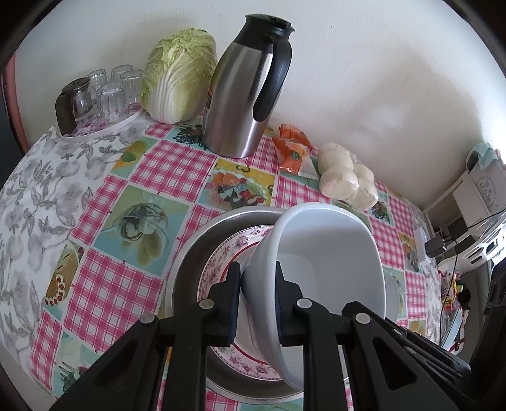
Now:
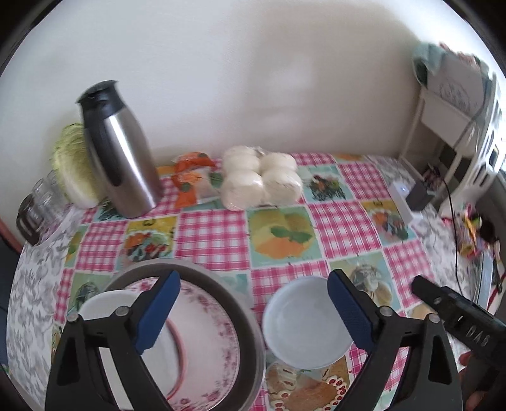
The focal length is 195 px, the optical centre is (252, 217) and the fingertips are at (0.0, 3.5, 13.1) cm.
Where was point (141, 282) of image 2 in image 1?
[265, 228]
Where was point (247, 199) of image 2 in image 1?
[340, 192]
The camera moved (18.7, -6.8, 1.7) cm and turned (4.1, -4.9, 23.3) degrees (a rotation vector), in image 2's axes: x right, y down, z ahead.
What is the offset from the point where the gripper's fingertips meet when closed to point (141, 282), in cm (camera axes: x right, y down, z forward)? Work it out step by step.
In image 1: (265, 228)
Lens distortion: too large to triangulate
Depth ~ 21.0 cm
Right of the camera ~ -14.2 cm
Down from the camera ~ 8.3 cm
From the fingertips = (right, down, depth) - fingertips = (-14.2, 8.3, 21.0) - (0.0, 3.5, 13.1) = (-14.2, 4.8, 7.9) cm
If I closed now, would that point be between the fingertips? no
